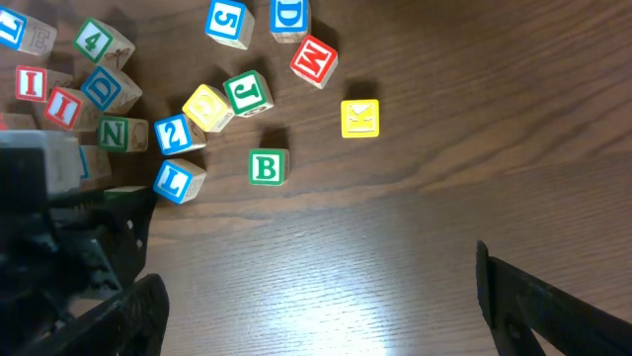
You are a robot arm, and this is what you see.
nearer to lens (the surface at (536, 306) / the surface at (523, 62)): the surface at (536, 306)
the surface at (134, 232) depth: 27.2 centimeters
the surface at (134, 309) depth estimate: 8.0 centimeters
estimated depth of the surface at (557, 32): 26.9 centimeters
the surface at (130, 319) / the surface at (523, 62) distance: 32.9 centimeters
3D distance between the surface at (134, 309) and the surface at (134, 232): 22.0 centimeters
